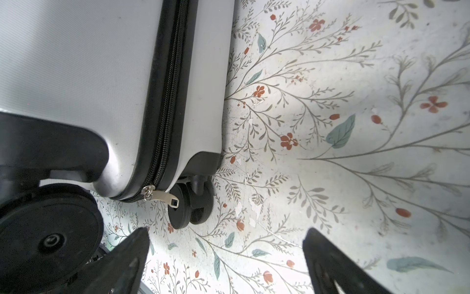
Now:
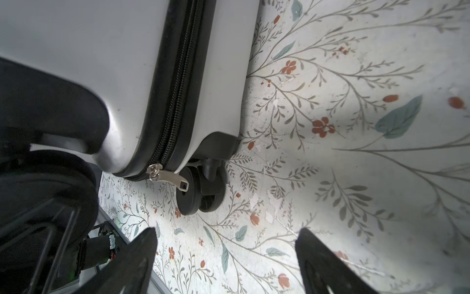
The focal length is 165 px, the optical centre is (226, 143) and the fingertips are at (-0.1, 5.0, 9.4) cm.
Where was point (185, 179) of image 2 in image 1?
[175, 196]
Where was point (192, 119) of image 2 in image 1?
[178, 144]
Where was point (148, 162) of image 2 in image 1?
[143, 184]
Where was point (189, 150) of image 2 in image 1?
[178, 170]
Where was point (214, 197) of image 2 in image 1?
[203, 210]
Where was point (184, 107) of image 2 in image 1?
[171, 135]
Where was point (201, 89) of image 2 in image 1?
[185, 117]
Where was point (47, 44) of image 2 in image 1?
[59, 100]
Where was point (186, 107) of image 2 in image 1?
[173, 135]
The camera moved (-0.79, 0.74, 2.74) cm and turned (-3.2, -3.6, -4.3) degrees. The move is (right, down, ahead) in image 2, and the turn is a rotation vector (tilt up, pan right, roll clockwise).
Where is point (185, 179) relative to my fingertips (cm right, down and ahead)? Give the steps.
In image 1: (175, 196)
Lens distortion: small
Without the rotation = (175, 196) rotated by (3.2, 3.6, 4.3) degrees = (183, 182)
Disparity in y = 182 − 179 = 3 px, too small to triangulate
Depth ≈ 15.0 cm
Right of the camera ≈ -3.7 cm
Down from the camera ≈ 3.1 cm
Offset = (right, down, depth) − fingertips = (-3.7, 3.1, 15.0) − (-0.1, 5.0, 9.4) = (-3.6, -1.9, 5.6) cm
Between the fingers? no
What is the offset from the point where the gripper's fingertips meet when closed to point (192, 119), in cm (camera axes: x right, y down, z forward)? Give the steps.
In image 1: (178, 144)
Lens distortion: small, but non-square pixels can throw off triangulation
Depth ≈ 13.9 cm
Right of the camera = (x − centre x) × depth ÷ focal length = (192 − 226) × 13.9 ÷ 165 = -2.9 cm
Down from the camera = (y − centre y) × depth ÷ focal length = (119 − 143) × 13.9 ÷ 165 = -2.0 cm
Offset = (right, down, depth) − fingertips = (-2.9, -2.0, 13.9) − (-0.1, 5.0, 9.4) = (-2.8, -7.0, 4.5) cm
Between the fingers? no
